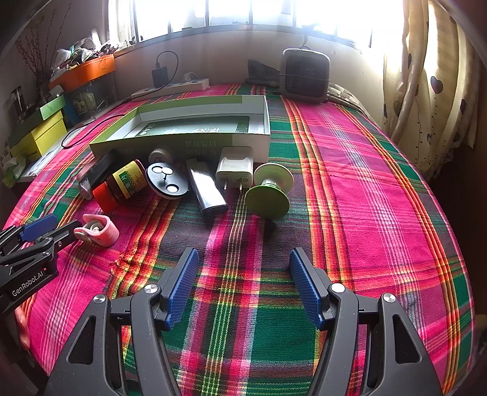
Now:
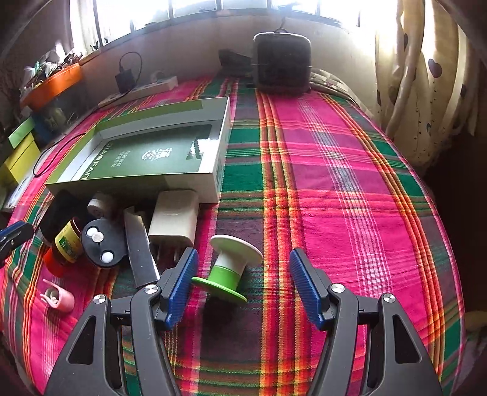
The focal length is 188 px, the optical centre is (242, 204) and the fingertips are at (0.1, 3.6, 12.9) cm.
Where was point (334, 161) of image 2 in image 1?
[348, 148]
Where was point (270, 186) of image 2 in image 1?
[304, 156]
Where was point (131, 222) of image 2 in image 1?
[195, 166]
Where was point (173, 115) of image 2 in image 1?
[215, 105]
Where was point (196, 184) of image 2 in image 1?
[254, 143]
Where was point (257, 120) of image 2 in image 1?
[287, 117]
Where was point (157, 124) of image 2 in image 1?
[198, 112]
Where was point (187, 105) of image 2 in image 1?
[227, 98]
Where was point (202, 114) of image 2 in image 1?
[241, 107]
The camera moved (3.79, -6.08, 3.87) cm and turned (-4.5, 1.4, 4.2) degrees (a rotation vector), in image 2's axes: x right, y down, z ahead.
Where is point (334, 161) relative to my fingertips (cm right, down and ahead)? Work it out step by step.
Same point in image 1: (348, 148)
Lens distortion: too large to triangulate
Depth by eye ≈ 18.7 cm
Right of the camera ≈ 10.3 cm
Down from the camera ≈ -4.8 cm
From the fingertips = (right, down, depth) - fingertips = (10.3, -4.8, 18.7) - (0.1, 3.6, 12.9) = (10.2, -8.4, 5.8) cm
Between the fingers? no
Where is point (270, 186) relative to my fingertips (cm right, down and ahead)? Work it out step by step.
Same point in image 1: (304, 156)
Lens distortion: too large to triangulate
Depth by eye ≈ 16.5 cm
Right of the camera = (x - centre x) · depth / focal length = (270 - 242) · 16.5 / 188 = 2.5 cm
Down from the camera = (y - centre y) · depth / focal length = (186 - 204) · 16.5 / 188 = -1.6 cm
From the fingertips = (right, down, depth) - fingertips = (2.5, -1.6, 16.5) - (0.1, 3.6, 12.9) = (2.4, -5.2, 3.6) cm
Between the fingers? no
